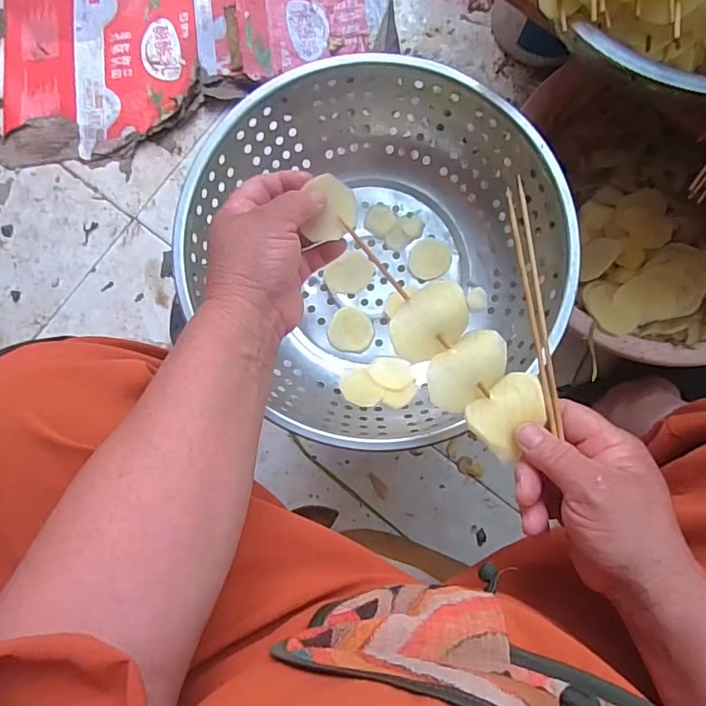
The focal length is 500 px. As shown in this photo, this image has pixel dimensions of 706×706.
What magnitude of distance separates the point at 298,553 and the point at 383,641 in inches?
4.46

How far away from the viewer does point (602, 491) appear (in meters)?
0.28

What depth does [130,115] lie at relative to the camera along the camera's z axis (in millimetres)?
778

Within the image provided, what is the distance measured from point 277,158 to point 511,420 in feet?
1.09

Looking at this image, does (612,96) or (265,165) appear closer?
(265,165)

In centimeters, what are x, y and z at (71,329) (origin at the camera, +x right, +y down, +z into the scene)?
(-42.7, -3.6, 75.8)

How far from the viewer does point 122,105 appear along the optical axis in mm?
785

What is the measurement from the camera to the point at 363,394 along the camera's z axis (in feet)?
1.58

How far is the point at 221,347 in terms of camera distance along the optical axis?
0.29 m

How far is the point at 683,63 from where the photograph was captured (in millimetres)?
424

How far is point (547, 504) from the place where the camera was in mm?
316

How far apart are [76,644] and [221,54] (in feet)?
2.74

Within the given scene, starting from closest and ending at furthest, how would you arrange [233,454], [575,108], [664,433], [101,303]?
1. [233,454]
2. [664,433]
3. [575,108]
4. [101,303]

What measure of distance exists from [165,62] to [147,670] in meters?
0.85

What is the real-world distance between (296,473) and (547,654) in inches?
19.12

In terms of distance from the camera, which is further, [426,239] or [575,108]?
[575,108]

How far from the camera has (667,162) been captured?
61.9 centimetres

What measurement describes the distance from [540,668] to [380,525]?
45.3 cm

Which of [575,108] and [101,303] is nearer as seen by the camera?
[575,108]

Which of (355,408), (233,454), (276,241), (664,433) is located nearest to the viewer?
(233,454)

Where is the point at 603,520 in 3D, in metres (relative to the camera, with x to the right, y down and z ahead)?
(0.136, 0.091, 0.271)

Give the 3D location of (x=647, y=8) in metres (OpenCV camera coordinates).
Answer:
(0.214, -0.252, 0.365)

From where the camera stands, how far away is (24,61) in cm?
79.6
